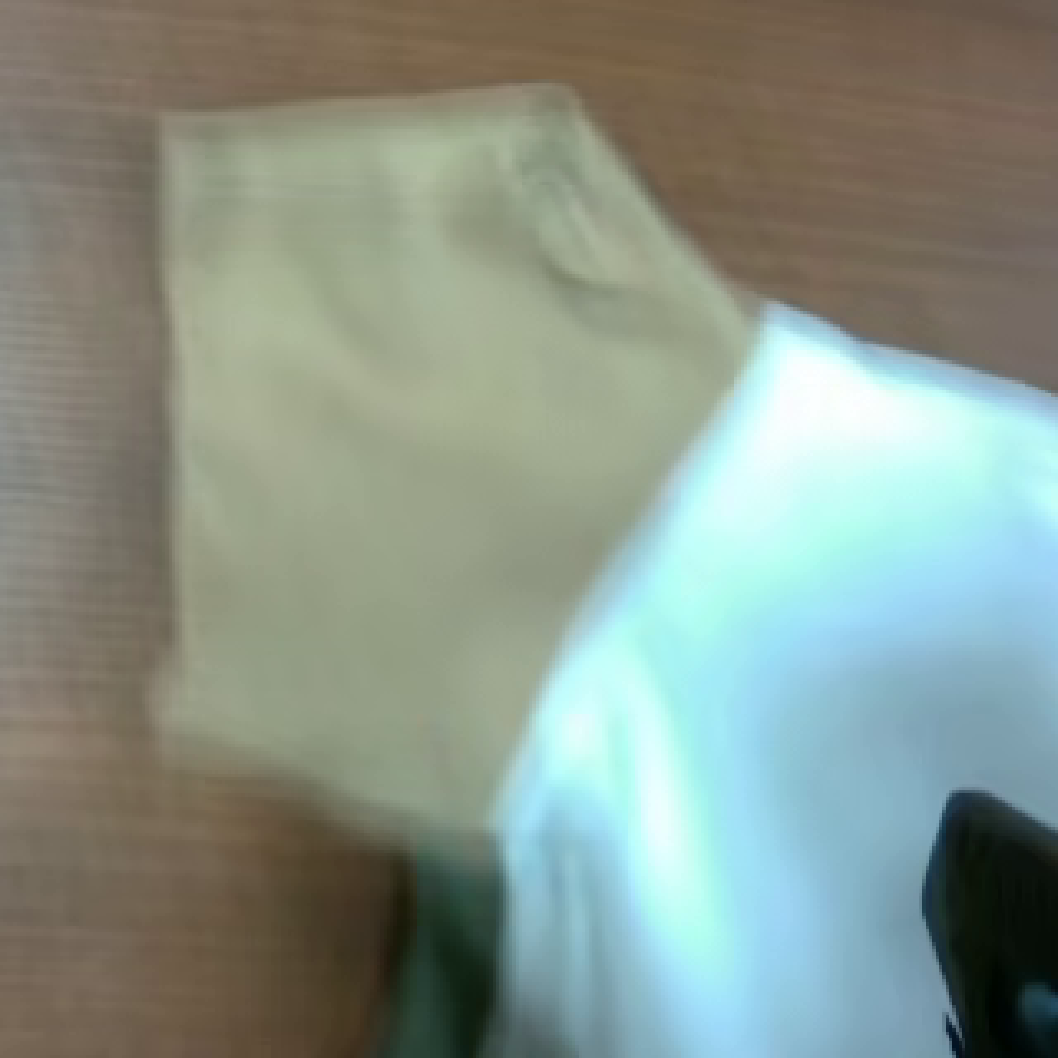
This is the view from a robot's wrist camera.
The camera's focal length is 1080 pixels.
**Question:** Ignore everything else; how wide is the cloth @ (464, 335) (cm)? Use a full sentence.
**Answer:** A gripper closing on the cloth @ (464, 335) needs an opening of about 8.1 centimetres.

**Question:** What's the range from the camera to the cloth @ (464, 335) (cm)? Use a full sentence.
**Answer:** The camera depth at the cloth @ (464, 335) is 18.0 centimetres.

